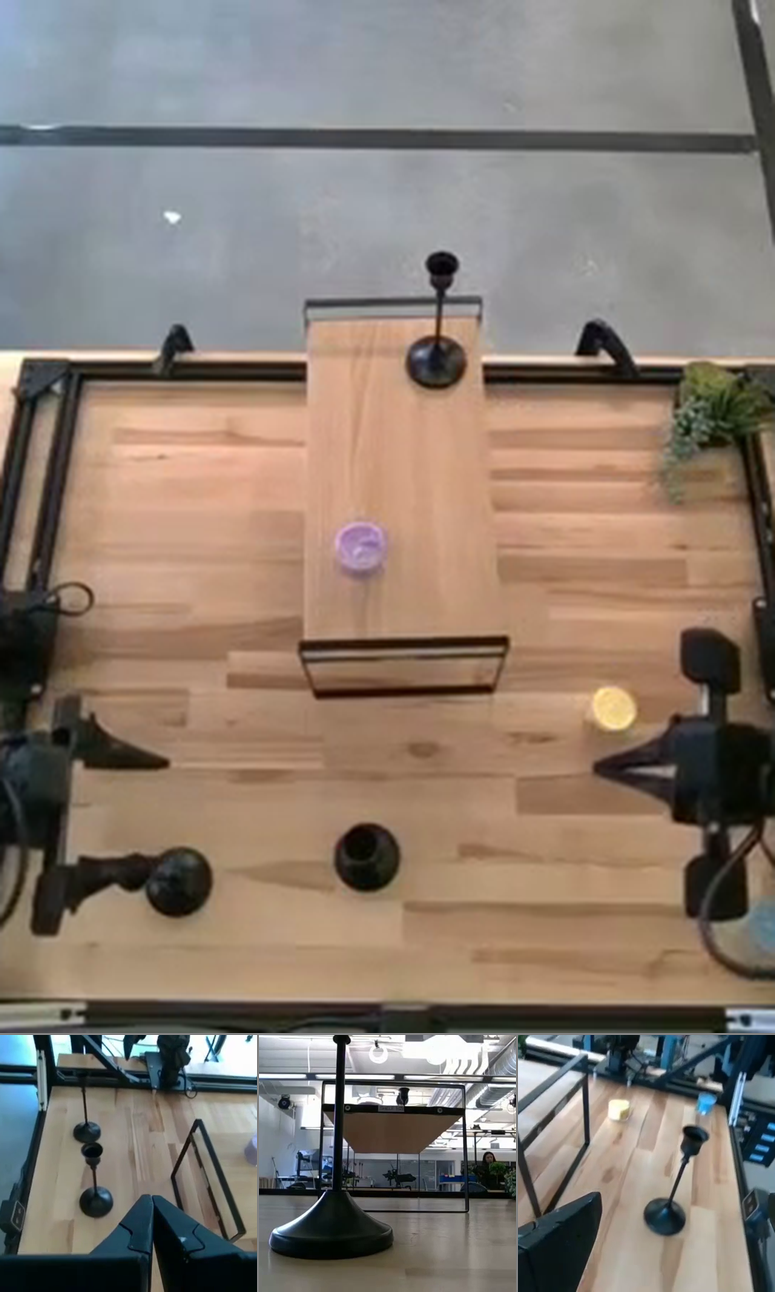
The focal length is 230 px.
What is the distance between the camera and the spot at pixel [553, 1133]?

The camera's distance to the spot at pixel [553, 1133] comes out to 49.2 centimetres.

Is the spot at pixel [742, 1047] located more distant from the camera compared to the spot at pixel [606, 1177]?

yes

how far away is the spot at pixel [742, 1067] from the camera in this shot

The range from the camera to the spot at pixel [742, 1067] is 62.8 centimetres.

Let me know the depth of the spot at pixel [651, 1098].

By my estimate, the spot at pixel [651, 1098] is 67.9 centimetres from the camera.

